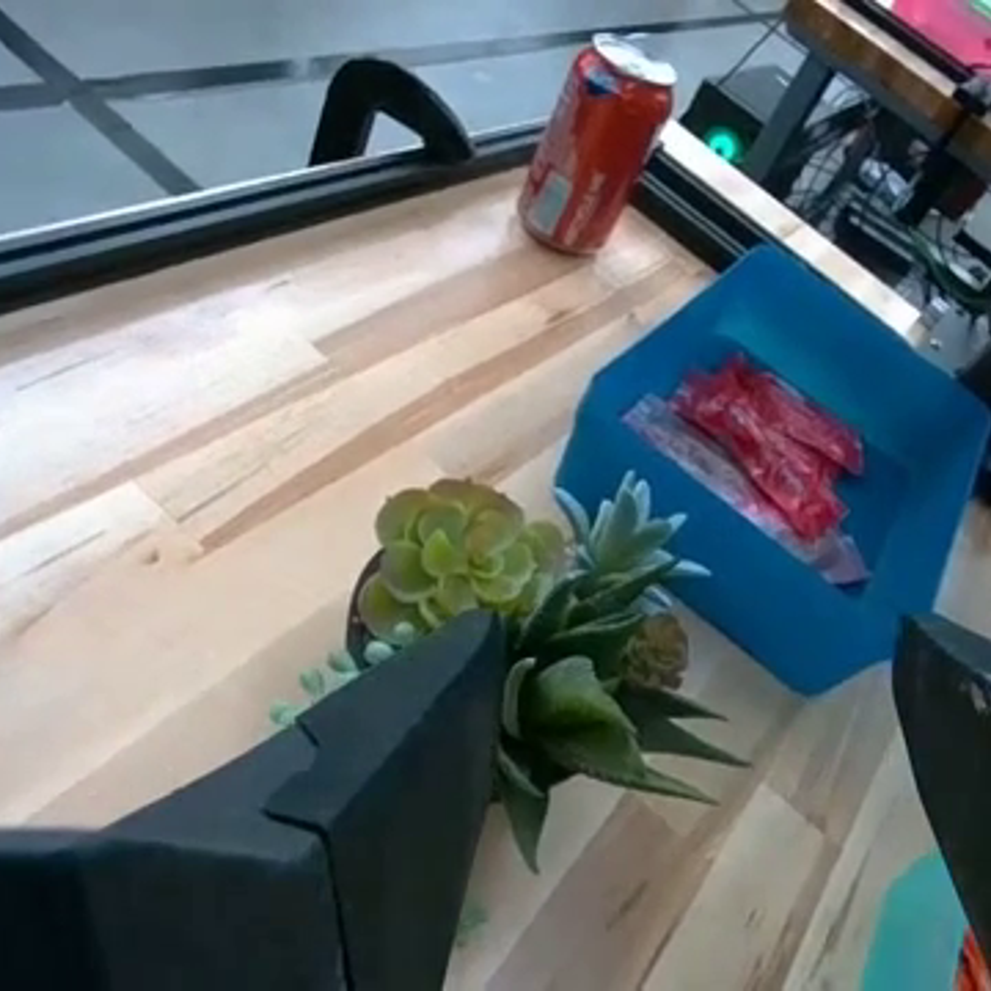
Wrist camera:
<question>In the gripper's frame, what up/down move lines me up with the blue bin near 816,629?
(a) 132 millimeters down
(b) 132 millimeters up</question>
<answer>(a) 132 millimeters down</answer>
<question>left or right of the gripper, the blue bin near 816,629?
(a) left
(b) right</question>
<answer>(b) right</answer>
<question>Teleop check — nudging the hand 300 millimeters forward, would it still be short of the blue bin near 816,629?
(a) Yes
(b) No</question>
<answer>(b) No</answer>
